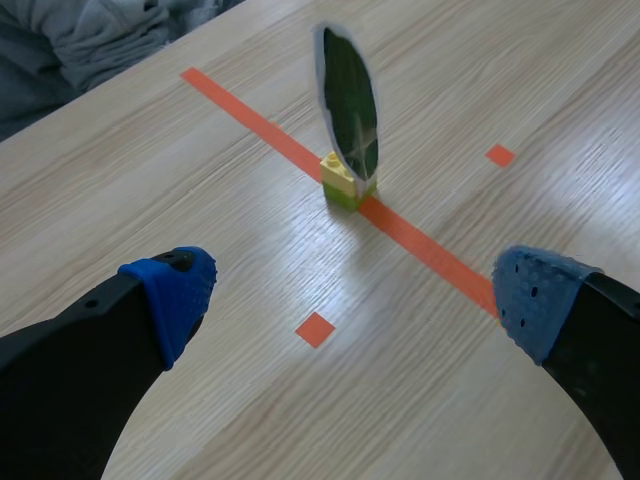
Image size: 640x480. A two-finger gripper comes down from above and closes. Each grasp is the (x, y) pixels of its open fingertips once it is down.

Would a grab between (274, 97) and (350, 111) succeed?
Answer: No

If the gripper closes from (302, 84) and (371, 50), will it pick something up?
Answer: Yes

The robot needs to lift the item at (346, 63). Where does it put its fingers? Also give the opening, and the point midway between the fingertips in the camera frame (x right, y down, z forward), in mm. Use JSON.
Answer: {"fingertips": [[301, 93], [380, 49]], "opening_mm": 58, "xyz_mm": [11, -105, 232]}

